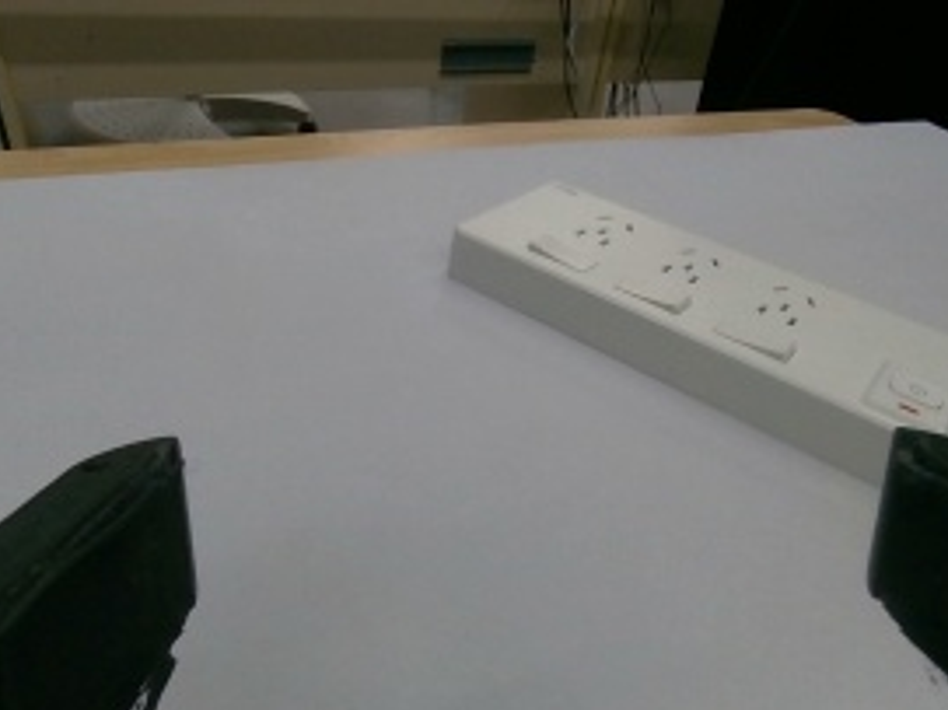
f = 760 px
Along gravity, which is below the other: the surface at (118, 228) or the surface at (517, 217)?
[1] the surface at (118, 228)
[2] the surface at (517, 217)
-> 1
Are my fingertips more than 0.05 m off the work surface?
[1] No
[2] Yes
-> 2
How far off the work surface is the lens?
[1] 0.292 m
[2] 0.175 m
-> 2
